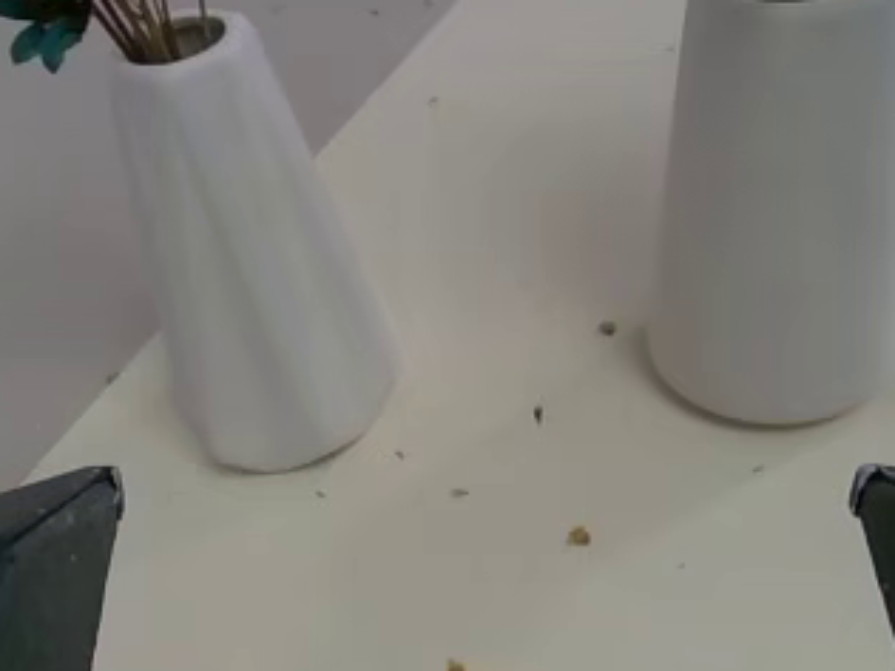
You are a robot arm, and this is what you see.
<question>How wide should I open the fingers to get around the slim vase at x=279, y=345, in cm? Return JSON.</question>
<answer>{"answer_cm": 6.2}</answer>
